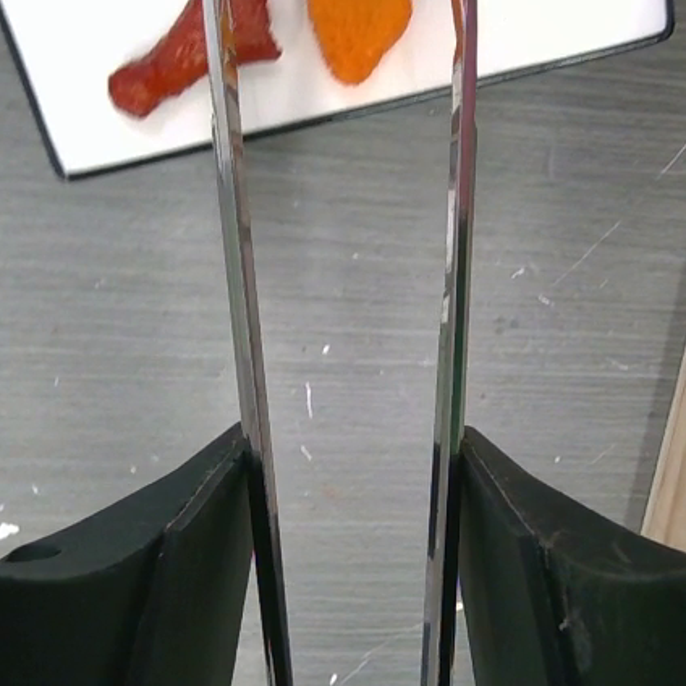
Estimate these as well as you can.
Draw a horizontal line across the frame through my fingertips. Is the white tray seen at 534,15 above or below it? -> Above.
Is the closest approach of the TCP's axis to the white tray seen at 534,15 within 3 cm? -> No.
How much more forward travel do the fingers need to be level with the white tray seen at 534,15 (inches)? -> Approximately 5.6 in.
